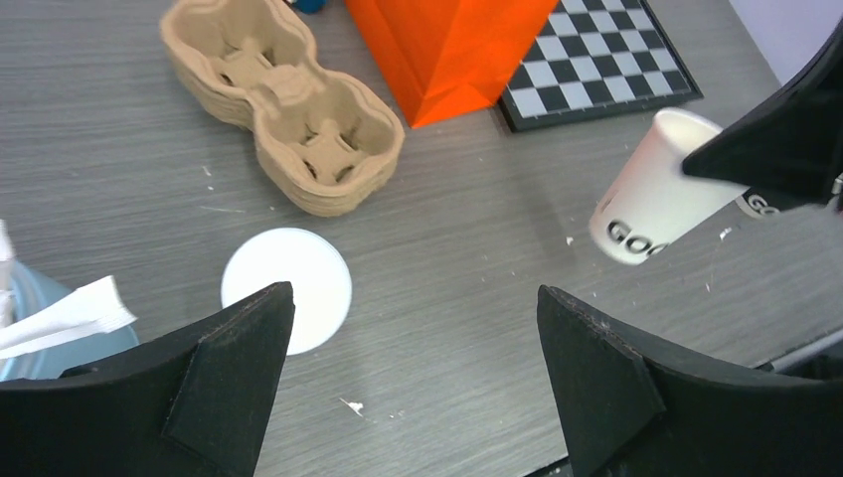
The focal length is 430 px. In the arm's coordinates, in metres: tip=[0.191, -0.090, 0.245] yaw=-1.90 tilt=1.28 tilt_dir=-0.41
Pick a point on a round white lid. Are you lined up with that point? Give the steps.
Round white lid: at (285, 255)
Where the gripper would land, going straight down: (342, 366)
Gap right in the picture ≈ -0.053 m
Gap up in the picture ≈ 0.069 m
Picture right, in the arm's axes = (cos(yaw), sin(yaw)) = (cos(-1.90), sin(-1.90)) = (-0.323, -0.946)
Picture up, in the arm's axes = (-sin(yaw), cos(yaw)) = (0.946, -0.323)
Move = gap right · picture right + gap up · picture up = -0.053 · (-0.323, -0.946) + 0.069 · (0.946, -0.323) = (0.082, 0.028) m
Target = tip + move = (0.191, -0.090) + (0.082, 0.028) = (0.273, -0.062) m
Distance to move = √(0.082² + 0.028²) = 0.087 m
Lined up (within 0.02 m)? 0.087 ≥ 0.02, so no
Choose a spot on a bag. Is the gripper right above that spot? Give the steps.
Bag: at (448, 45)
Where the gripper would land, going straight down: (342, 366)
Gap right in the picture ≈ 0.056 m
Gap up in the picture ≈ 0.244 m
Picture right, in the arm's axes = (cos(yaw), sin(yaw)) = (cos(-1.90), sin(-1.90)) = (-0.323, -0.946)
Picture up, in the arm's axes = (-sin(yaw), cos(yaw)) = (0.946, -0.323)
Move = gap right · picture right + gap up · picture up = 0.056 · (-0.323, -0.946) + 0.244 · (0.946, -0.323) = (0.213, -0.132) m
Target = tip + move = (0.191, -0.090) + (0.213, -0.132) = (0.404, -0.222) m
Distance to move = √(0.213² + (-0.132)²) = 0.251 m
Lined up (within 0.02 m)? 0.251 ≥ 0.02, so no
